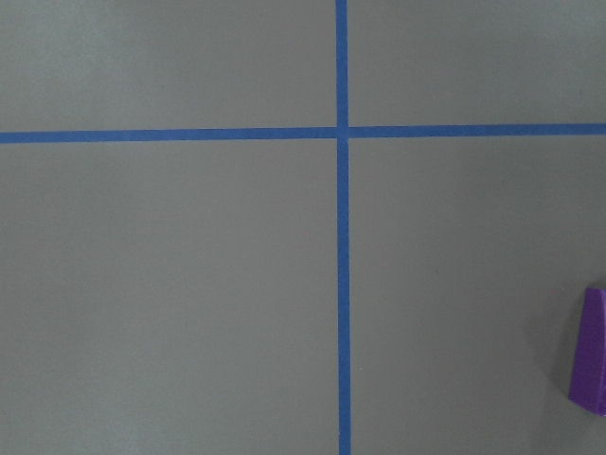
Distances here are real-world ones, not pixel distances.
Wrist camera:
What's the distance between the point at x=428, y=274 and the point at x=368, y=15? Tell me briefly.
My estimate is 0.230 metres.
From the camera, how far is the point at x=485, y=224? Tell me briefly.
Estimated at 0.372 metres.
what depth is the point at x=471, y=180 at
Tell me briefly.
The camera is 0.375 metres from the point at x=471, y=180.
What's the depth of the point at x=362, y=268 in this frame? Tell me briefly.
About 0.373 metres.
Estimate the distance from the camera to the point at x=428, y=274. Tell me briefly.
0.372 metres, roughly.
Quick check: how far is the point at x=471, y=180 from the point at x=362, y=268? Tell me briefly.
That's roughly 0.119 metres.
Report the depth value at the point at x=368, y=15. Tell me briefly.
Somewhere near 0.385 metres.
